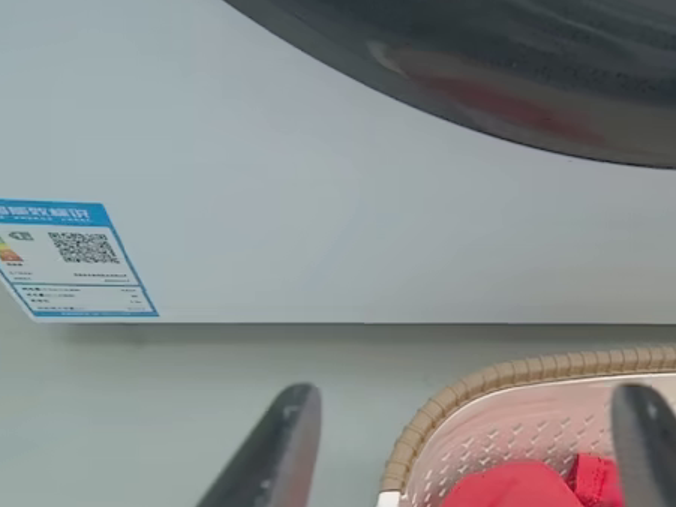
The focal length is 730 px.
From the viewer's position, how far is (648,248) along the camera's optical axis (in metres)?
0.38

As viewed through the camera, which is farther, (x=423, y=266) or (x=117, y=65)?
(x=423, y=266)

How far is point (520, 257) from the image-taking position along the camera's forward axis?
389mm

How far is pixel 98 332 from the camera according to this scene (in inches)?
19.24

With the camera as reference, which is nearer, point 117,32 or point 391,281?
point 117,32

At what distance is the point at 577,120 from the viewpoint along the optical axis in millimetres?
261

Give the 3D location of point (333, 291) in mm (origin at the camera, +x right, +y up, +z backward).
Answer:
(-1, -22, -426)

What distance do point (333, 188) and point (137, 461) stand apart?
8.25 inches

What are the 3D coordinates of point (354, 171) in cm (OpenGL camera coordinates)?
(0.9, 3.5, -34.2)

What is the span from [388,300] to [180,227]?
123 millimetres

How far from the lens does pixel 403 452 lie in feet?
0.94

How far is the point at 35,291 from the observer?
0.44 m

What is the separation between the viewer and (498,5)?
9.31 inches

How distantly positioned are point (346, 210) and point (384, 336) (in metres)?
0.15

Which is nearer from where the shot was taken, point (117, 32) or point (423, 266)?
point (117, 32)

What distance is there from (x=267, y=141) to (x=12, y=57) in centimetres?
9.5

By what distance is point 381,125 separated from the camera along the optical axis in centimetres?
31.6

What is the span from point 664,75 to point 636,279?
0.617 feet

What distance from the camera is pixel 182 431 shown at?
450mm

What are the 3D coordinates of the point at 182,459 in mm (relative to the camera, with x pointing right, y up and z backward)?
(-91, -122, -440)

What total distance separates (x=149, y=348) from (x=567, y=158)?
0.947 feet
